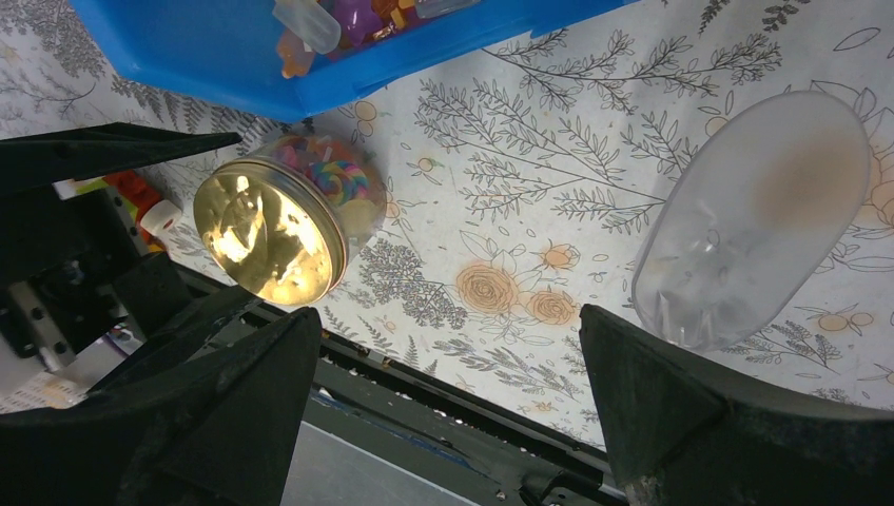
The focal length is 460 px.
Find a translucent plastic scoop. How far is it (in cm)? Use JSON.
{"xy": [764, 200], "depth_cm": 20.2}
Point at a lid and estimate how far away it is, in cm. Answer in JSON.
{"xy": [265, 224], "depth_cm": 22.6}
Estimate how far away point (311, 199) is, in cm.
21.8
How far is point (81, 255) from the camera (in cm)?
24.7
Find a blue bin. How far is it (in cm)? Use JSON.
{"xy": [191, 46], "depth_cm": 14.9}
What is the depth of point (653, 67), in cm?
18.8
